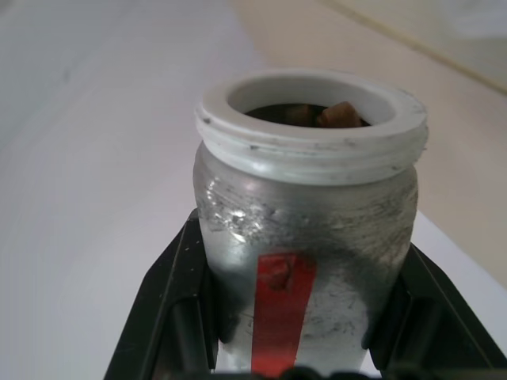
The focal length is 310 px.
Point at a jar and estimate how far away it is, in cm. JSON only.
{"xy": [306, 209], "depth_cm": 5.3}
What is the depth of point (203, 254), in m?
0.067
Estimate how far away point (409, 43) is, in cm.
23.1
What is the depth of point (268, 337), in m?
0.064
